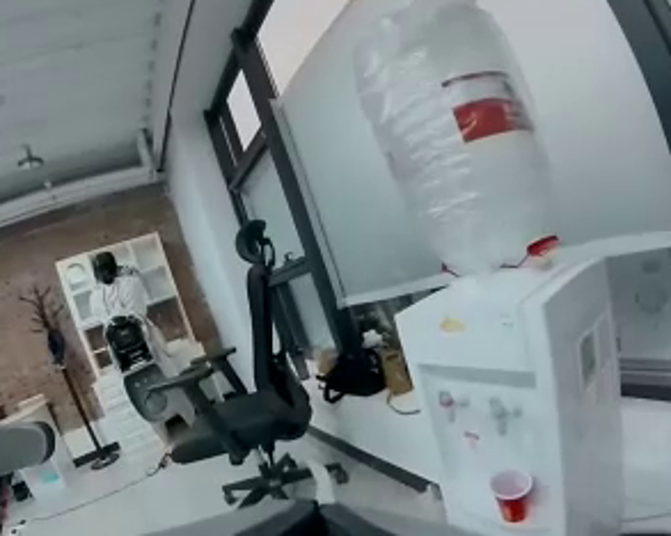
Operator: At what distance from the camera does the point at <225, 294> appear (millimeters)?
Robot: 2775 millimeters
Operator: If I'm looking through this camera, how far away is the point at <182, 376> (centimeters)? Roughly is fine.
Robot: 111 centimeters
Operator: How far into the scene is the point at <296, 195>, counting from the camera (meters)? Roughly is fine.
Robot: 2.02 meters
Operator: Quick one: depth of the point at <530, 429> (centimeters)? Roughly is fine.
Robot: 49 centimeters
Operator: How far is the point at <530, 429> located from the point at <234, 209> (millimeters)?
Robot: 2670 millimeters
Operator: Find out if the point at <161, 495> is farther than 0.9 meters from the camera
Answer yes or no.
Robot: yes
